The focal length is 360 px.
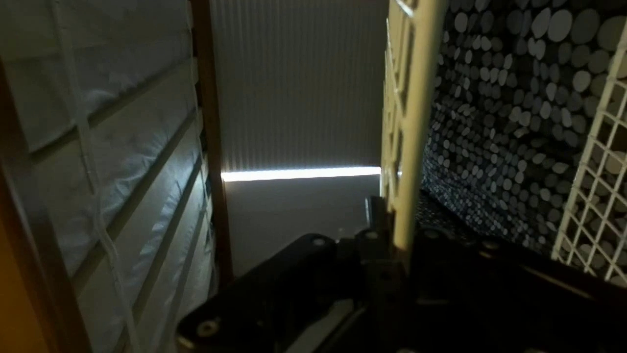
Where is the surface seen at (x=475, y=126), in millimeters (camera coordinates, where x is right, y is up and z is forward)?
(360, 117, 809)

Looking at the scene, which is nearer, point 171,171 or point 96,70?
point 96,70

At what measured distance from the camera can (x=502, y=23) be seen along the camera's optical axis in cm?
70.7

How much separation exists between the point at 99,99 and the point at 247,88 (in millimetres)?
803

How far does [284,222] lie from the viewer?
4.831 ft

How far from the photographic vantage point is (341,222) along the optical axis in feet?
5.020

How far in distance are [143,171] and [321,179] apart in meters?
0.872

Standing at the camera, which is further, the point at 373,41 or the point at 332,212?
the point at 332,212

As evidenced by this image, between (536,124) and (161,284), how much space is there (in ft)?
2.456

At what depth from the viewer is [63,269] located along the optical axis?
27.6 cm

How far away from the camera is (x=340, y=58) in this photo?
1242mm

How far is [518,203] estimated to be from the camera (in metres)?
0.677

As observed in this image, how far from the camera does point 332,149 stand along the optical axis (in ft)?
4.525

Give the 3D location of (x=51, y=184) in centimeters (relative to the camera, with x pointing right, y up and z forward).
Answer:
(-24.6, -0.6, 33.5)

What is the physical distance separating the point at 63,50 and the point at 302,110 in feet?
3.148

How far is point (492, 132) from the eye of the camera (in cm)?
75.6

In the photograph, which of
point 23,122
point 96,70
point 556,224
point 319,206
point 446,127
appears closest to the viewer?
point 23,122

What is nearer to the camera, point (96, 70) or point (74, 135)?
point (74, 135)

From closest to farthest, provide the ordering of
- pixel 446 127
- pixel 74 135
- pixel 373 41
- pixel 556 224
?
1. pixel 74 135
2. pixel 556 224
3. pixel 446 127
4. pixel 373 41

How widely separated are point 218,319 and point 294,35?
121.0cm

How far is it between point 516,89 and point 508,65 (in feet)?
0.180

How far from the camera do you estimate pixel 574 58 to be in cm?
54.9

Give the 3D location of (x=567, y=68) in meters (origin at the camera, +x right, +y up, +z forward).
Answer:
(0.396, 0.172, 0.565)
